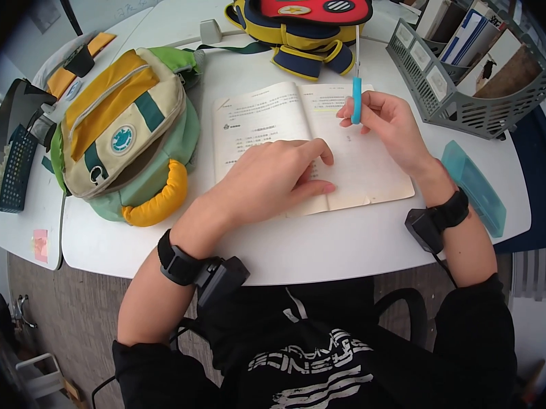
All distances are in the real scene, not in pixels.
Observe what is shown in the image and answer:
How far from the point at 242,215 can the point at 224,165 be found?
108 mm

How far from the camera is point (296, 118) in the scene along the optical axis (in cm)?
27.7

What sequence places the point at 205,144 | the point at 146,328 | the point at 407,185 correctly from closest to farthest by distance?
the point at 146,328, the point at 407,185, the point at 205,144

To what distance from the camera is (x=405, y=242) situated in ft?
0.784

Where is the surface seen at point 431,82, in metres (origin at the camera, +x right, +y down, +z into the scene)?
(0.274, -0.217, 0.239)

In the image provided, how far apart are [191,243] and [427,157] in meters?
0.276

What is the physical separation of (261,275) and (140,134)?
241 mm

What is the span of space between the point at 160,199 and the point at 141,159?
0.068 meters

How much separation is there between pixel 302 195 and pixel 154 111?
0.724ft

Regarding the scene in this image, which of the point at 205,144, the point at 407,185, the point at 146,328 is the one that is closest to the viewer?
the point at 146,328

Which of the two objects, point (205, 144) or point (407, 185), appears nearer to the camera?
point (407, 185)

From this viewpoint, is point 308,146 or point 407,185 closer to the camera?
point 308,146

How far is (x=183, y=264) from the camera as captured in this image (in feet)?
0.611

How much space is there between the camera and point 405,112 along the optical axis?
0.185 m

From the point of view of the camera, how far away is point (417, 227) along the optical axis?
212 mm

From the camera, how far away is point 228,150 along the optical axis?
28.2 centimetres

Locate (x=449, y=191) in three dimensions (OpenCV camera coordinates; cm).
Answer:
(21.6, -1.8, 18.8)

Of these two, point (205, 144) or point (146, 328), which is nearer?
point (146, 328)

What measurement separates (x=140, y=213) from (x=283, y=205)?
174 mm

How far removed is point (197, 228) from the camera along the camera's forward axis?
19.1 cm

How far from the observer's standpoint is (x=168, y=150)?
228 millimetres

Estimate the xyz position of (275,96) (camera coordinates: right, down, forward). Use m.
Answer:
(0.003, -0.166, 0.290)

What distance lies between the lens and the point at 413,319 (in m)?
0.326
